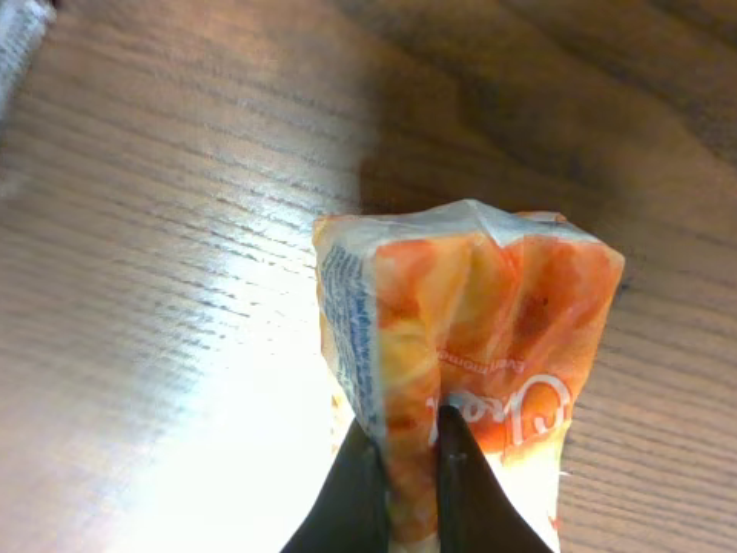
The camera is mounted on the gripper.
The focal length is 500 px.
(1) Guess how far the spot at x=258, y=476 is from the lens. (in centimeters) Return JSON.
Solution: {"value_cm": 13.0}
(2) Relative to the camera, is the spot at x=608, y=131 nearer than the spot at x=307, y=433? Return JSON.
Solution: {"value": true}
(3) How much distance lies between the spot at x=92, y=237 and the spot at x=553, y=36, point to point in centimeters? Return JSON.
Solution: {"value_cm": 10.2}
